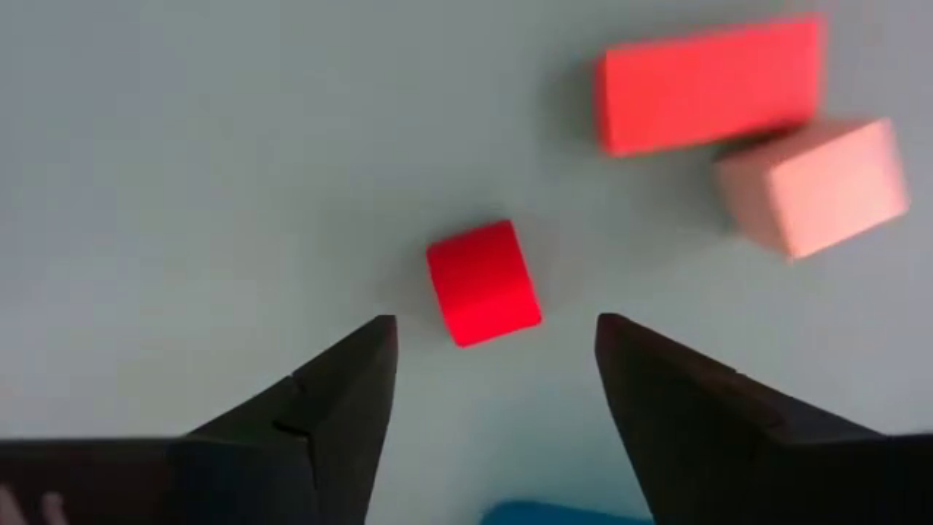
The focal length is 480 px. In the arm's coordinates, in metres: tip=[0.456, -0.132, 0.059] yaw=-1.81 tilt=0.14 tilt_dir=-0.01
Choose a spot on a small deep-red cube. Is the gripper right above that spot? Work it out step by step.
Small deep-red cube: pixel (484, 285)
Spot straight below the gripper: (503, 291)
Gap right in the picture: about -0.006 m
Gap up in the picture: about 0.002 m
Picture right, in the arm's axes = (cos(yaw), sin(yaw)) = (cos(-1.81), sin(-1.81)) = (-0.237, -0.972)
Picture up, in the arm's axes = (-sin(yaw), cos(yaw)) = (0.972, -0.237)
Move = gap right * picture right + gap up * picture up = -0.006 * (-0.237, -0.972) + 0.002 * (0.972, -0.237) = (0.003, 0.005) m
Target = tip + move = (0.456, -0.132) + (0.003, 0.005) = (0.459, -0.127) m
Length of the move = sqrt(0.003^2 + 0.005^2) = 0.006 m
Lined up (within 0.02 m)? 0.006 < 0.02, so yes
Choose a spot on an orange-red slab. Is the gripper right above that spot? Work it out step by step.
Orange-red slab: pixel (712, 83)
Spot straight below the gripper: (503, 291)
Gap right in the picture: about 0.060 m
Gap up in the picture: about 0.063 m
Picture right, in the arm's axes = (cos(yaw), sin(yaw)) = (cos(-1.81), sin(-1.81)) = (-0.237, -0.972)
Picture up, in the arm's axes = (-sin(yaw), cos(yaw)) = (0.972, -0.237)
Move = gap right * picture right + gap up * picture up = 0.060 * (-0.237, -0.972) + 0.063 * (0.972, -0.237) = (0.047, -0.073) m
Target = tip + move = (0.456, -0.132) + (0.047, -0.073) = (0.503, -0.205) m
Length of the move = sqrt(0.047^2 + (-0.073)^2) = 0.087 m
Lined up (within 0.02 m)? 0.087 >= 0.02, so no
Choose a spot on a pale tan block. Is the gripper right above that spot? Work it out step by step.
Pale tan block: pixel (812, 184)
Spot straight below the gripper: (503, 291)
Gap right in the picture: about 0.085 m
Gap up in the picture: about 0.034 m
Picture right, in the arm's axes = (cos(yaw), sin(yaw)) = (cos(-1.81), sin(-1.81)) = (-0.237, -0.972)
Picture up, in the arm's axes = (-sin(yaw), cos(yaw)) = (0.972, -0.237)
Move = gap right * picture right + gap up * picture up = 0.085 * (-0.237, -0.972) + 0.034 * (0.972, -0.237) = (0.013, -0.091) m
Target = tip + move = (0.456, -0.132) + (0.013, -0.091) = (0.469, -0.223) m
Length of the move = sqrt(0.013^2 + (-0.091)^2) = 0.092 m
Lined up (within 0.02 m)? 0.092 >= 0.02, so no
